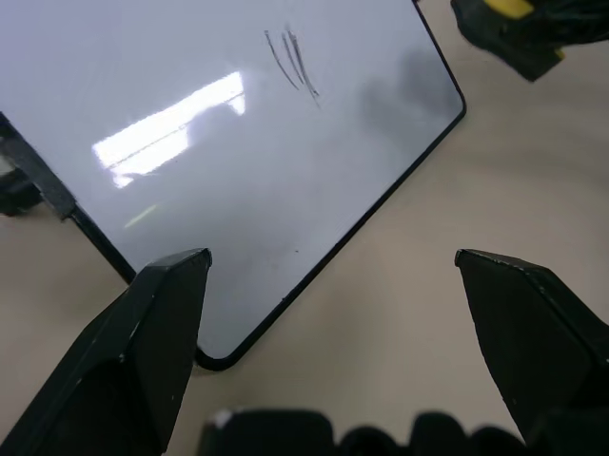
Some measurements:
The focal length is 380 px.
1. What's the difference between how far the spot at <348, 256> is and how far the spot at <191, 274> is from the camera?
Relative to the spot at <191, 274>, the spot at <348, 256> is further back by 120 millimetres.
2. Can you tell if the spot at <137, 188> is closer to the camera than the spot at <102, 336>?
nope
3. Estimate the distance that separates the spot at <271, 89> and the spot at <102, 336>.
From the spot at <271, 89> to the spot at <102, 336> it is 161 millimetres.
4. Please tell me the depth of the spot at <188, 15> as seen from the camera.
The spot at <188, 15> sits 172 millimetres from the camera.
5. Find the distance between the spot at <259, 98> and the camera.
Measured from the camera, the spot at <259, 98> is 189 millimetres away.
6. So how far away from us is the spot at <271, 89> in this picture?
Looking through the camera, the spot at <271, 89> is about 194 millimetres away.
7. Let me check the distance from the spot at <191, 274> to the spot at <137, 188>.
The distance separating the spot at <191, 274> and the spot at <137, 188> is roughly 75 millimetres.
